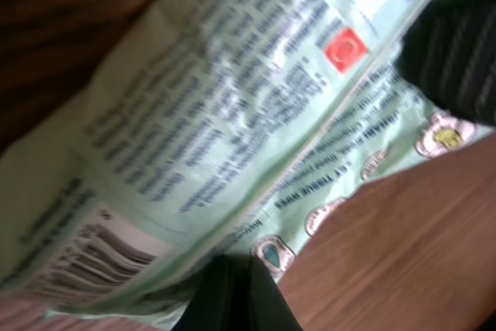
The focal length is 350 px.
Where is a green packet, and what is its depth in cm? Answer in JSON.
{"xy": [244, 111], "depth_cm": 6.3}
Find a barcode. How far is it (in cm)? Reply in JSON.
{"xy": [98, 262], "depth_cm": 7.0}
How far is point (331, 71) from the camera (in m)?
0.063
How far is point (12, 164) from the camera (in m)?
0.066
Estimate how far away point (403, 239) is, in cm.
17.0
